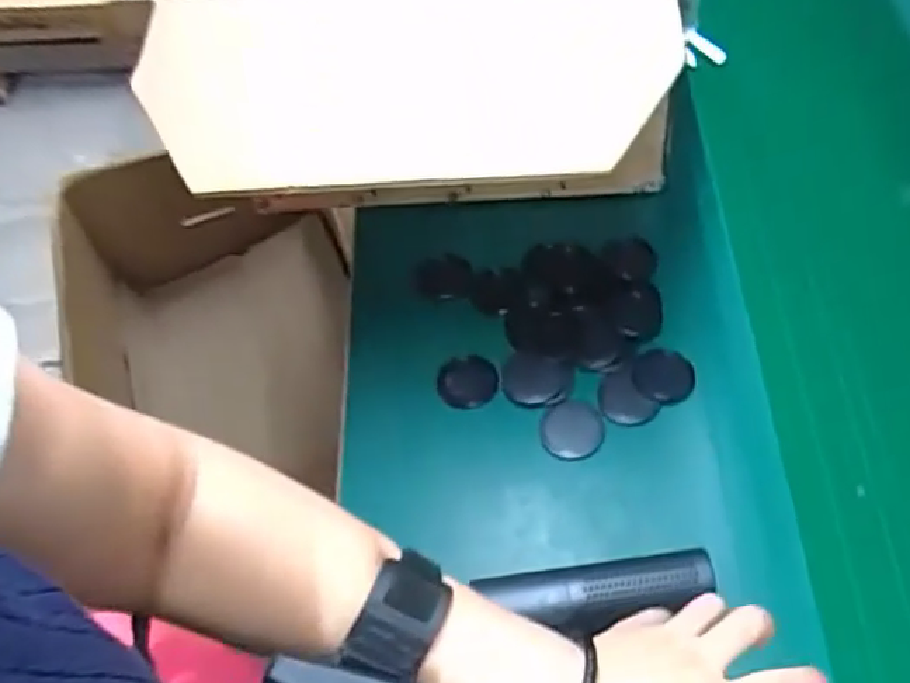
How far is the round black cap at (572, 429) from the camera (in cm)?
66.2
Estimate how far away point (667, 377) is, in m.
0.681
